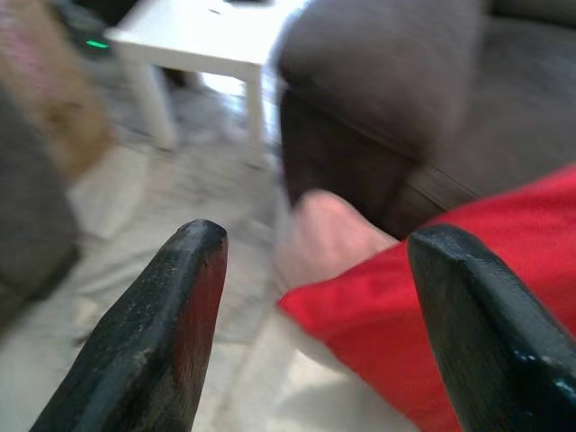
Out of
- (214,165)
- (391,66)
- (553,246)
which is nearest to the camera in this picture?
(553,246)

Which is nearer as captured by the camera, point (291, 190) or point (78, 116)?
point (291, 190)

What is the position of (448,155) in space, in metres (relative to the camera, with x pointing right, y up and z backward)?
(0.222, 0.081, -0.504)

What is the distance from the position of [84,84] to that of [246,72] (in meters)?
0.438

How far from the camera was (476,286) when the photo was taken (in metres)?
0.068

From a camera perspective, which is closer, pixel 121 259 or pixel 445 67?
pixel 445 67

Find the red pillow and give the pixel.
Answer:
[382, 310]

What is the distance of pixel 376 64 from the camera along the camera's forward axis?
1.353 feet

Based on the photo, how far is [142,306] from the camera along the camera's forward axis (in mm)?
63

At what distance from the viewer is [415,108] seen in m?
0.429

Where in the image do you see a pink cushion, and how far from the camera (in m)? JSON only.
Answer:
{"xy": [328, 229], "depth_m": 0.557}

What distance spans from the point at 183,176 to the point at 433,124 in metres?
0.711

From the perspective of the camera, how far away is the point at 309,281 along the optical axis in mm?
616

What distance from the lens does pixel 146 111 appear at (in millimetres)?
913

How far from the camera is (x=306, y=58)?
1.412ft

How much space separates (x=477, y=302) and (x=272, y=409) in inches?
28.93

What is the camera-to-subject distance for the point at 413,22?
433 mm

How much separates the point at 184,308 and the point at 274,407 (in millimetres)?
734

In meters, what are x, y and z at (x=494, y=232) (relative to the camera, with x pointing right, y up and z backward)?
(0.169, -0.016, -0.297)
